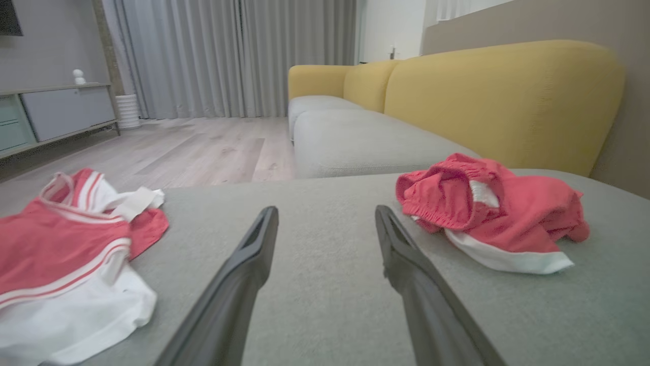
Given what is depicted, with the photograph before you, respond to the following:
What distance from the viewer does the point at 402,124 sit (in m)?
1.126

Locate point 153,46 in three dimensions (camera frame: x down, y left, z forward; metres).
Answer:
(-1.890, 2.188, 3.058)

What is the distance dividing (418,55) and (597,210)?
70.84 inches

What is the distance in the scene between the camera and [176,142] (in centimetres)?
222.1

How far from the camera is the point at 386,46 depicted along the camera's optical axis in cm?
235.1

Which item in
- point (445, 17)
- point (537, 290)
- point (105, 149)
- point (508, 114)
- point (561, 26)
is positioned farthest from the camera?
point (105, 149)

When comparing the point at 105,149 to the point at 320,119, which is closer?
the point at 320,119

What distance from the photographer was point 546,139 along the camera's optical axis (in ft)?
2.237

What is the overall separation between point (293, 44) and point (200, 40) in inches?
46.94

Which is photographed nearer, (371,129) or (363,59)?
(371,129)

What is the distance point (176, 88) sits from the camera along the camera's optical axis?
10.818 feet

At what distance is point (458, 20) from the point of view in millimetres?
1393

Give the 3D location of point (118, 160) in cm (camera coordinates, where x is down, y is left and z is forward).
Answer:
(-24.2, 149.7, 175.0)

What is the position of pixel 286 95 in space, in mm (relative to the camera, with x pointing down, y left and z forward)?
(-1419, 554, 3550)

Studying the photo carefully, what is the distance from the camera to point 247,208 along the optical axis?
14.18 inches

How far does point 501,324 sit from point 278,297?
0.631 feet

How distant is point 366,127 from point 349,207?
71.0 cm

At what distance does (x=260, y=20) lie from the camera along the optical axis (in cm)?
313.3

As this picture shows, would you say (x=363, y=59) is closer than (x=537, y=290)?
No

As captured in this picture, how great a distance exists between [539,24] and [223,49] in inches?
133.47

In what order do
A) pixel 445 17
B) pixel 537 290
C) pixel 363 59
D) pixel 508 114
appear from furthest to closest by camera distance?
pixel 363 59, pixel 445 17, pixel 508 114, pixel 537 290

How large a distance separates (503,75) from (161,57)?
12.613 ft

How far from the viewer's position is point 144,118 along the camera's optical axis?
3.366 m
